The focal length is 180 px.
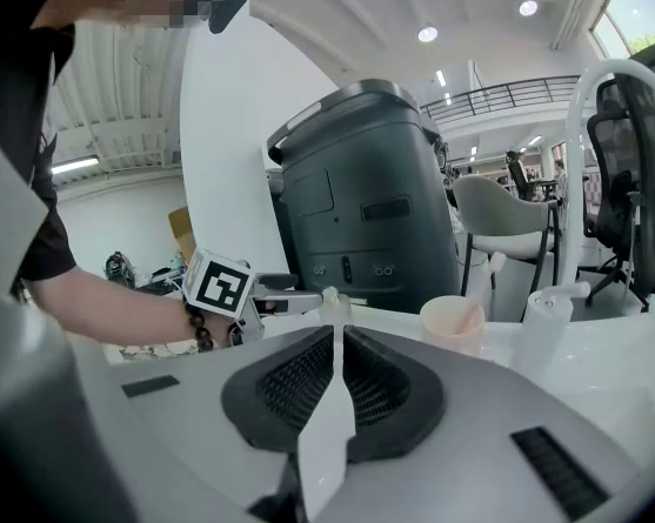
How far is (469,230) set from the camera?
0.701 m

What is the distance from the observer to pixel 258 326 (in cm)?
23.4

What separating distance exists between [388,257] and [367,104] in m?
0.397

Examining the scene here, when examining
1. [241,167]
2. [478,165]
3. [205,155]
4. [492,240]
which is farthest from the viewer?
[478,165]

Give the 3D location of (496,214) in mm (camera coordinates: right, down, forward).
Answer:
(676, -174, 523)

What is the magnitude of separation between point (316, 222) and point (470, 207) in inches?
25.77

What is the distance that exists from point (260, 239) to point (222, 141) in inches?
13.22

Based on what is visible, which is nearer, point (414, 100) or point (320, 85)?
point (414, 100)

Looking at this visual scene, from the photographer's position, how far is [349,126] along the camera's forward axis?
0.383 m

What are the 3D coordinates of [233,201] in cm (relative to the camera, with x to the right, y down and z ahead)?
(-29.3, -17.9, 50.2)

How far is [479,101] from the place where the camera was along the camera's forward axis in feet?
8.377

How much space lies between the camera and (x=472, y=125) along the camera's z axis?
301.8 centimetres

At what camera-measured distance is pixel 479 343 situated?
168mm

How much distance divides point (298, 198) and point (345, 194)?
187 millimetres

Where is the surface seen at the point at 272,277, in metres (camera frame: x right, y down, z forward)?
(-0.107, 0.032, 0.340)

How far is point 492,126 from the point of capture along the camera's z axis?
2.704m

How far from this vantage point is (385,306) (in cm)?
49.3

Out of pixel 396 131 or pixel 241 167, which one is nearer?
pixel 396 131

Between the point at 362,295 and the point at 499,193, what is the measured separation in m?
0.638

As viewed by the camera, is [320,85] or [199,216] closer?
[199,216]

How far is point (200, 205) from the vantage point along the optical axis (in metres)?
0.472

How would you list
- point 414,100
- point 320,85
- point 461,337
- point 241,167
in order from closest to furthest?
point 461,337 < point 414,100 < point 241,167 < point 320,85

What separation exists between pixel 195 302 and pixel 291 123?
48.7 cm
